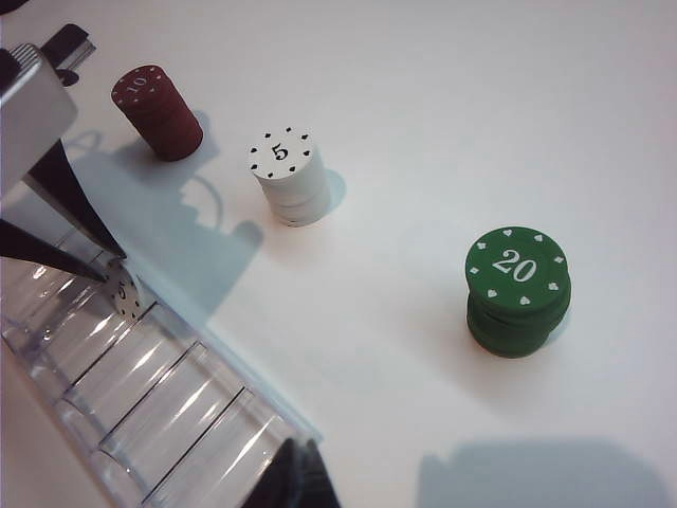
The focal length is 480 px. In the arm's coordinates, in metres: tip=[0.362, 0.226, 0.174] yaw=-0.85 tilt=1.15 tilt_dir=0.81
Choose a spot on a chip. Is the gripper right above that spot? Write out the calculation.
Chip: pixel (128, 297)
Going straight down, the gripper lands: below the picture
Offset right in the picture ~ -0.150 m
Offset up in the picture ~ 0.114 m
Picture right, in the arm's axes = (cos(yaw), sin(yaw)) = (cos(-0.85), sin(-0.85)) = (0.660, -0.751)
Picture up, in the arm's axes = (-sin(yaw), cos(yaw)) = (0.751, 0.660)
Move = offset right * picture right + offset up * picture up = -0.150 * (0.660, -0.751) + 0.114 * (0.751, 0.660) = (-0.013, 0.188) m
Goal = tip + move = (0.362, 0.226) + (-0.013, 0.188) = (0.349, 0.414) m
Distance to move = sqrt((-0.013)**2 + 0.188**2) = 0.188 m
Lined up (within 0.02 m)? 0.188 >= 0.02, so no
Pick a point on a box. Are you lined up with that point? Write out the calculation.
Box: pixel (159, 403)
Going straight down, the gripper lands: below the picture
Offset right in the picture ~ -0.123 m
Offset up in the picture ~ 0.054 m
Picture right, in the arm's axes = (cos(yaw), sin(yaw)) = (cos(-0.85), sin(-0.85)) = (0.660, -0.751)
Picture up, in the arm's axes = (-sin(yaw), cos(yaw)) = (0.751, 0.660)
Move = offset right * picture right + offset up * picture up = -0.123 * (0.660, -0.751) + 0.054 * (0.751, 0.660) = (-0.041, 0.128) m
Goal = tip + move = (0.362, 0.226) + (-0.041, 0.128) = (0.321, 0.354) m
Distance to move = sqrt((-0.041)**2 + 0.128**2) = 0.134 m
Lined up (within 0.02 m)? 0.134 >= 0.02, so no
